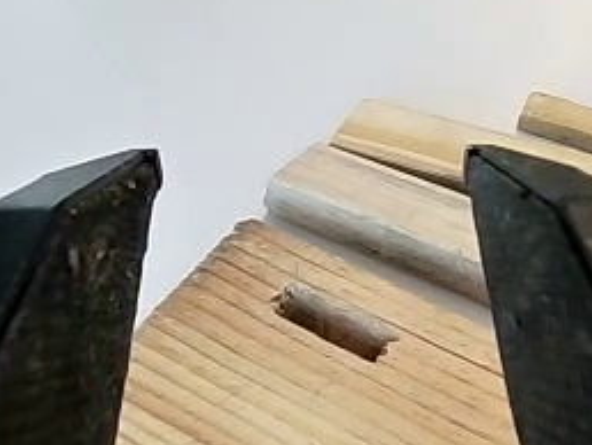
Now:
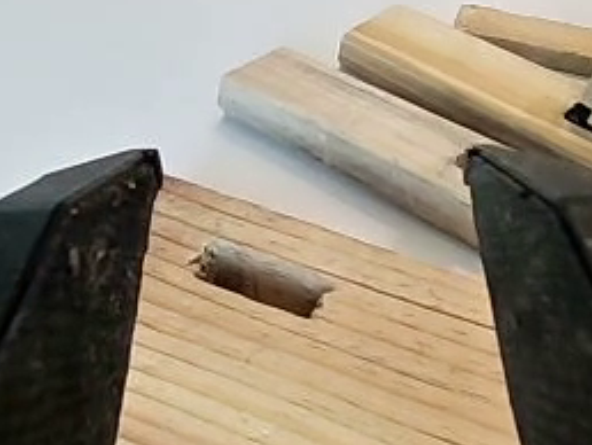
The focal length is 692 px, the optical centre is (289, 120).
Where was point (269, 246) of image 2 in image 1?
[342, 294]
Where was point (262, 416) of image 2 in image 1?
[327, 443]
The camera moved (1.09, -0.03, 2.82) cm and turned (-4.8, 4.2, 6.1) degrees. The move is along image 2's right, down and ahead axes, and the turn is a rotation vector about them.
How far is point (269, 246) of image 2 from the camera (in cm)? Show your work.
Match in image 1: (342, 294)
Lens distortion: small
With the camera's turn undone = (342, 294) rotated by (4.8, -4.2, -6.1) degrees = (306, 229)
Parallax in x = 306 - 269 = 37 px
Pixels from centre = 306 - 289 = 17 px
Depth = (focal length · move right - pixels from centre · move ahead) / parallax = (692 · 1.09 - 17 · 2.82) / 37 = (754.28 - 47.94) / 37 = 706.34 / 37 = 19.1 cm
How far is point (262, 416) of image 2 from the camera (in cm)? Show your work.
Match in image 1: (327, 443)
Lens distortion: small
With the camera's turn undone = (327, 443) rotated by (4.8, -4.2, -6.1) degrees = (306, 371)
Parallax in y = 371 - 416 = -45 px
Pixels from centre = 371 - 120 = 251 px
Depth = (focal length · move down - pixels from centre · move ahead) / parallax = (692 · (-0.03) - 251 · 2.82) / (-45) = (-20.76 - 707.82) / (-45) = -728.58 / (-45) = 16.2 cm
